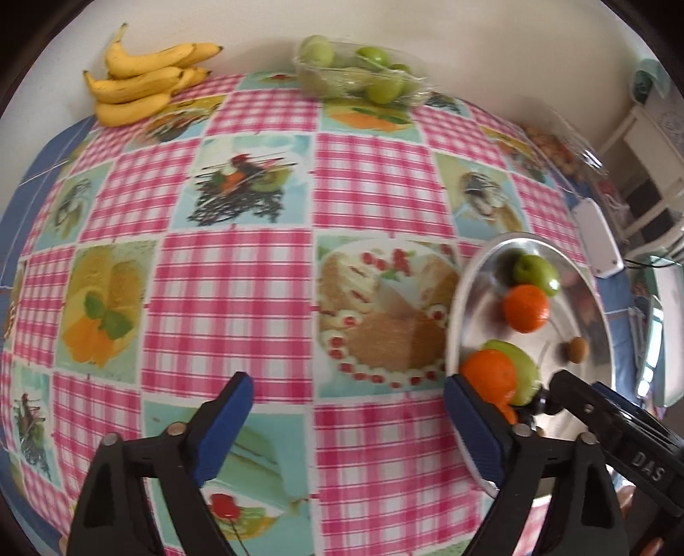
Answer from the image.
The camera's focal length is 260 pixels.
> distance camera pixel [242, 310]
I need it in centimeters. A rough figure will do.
~17 centimeters
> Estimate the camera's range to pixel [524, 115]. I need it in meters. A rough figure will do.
~0.33 meters
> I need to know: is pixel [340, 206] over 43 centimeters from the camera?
no
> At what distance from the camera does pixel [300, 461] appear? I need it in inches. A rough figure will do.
~6 inches
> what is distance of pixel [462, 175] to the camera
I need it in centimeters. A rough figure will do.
~25 centimeters
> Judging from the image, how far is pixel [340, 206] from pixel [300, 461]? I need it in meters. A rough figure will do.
~0.19 meters
